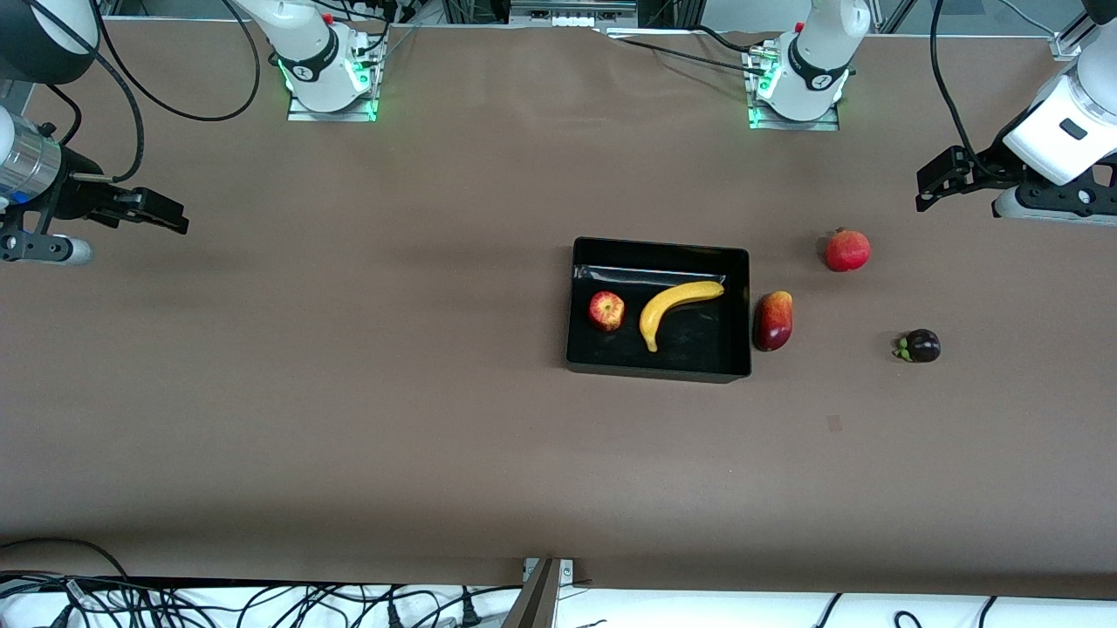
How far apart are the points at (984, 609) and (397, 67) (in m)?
1.556
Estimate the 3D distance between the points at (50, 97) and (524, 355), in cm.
124.1
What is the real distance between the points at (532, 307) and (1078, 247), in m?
1.119
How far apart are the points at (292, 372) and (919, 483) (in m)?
1.162
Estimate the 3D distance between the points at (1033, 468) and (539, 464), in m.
0.886
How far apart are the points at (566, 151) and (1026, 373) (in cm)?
99.5
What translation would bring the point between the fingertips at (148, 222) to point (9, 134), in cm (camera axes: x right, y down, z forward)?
3.9, -4.3, -22.9
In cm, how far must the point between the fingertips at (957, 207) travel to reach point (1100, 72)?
24.2
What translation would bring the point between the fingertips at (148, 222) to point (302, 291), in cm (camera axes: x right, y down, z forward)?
2.6, 7.5, 38.8
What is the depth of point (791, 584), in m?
0.958
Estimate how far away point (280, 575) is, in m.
0.964
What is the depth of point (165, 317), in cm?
111.4
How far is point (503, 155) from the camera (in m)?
1.231
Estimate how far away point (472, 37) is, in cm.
132.3
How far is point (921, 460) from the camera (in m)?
1.026
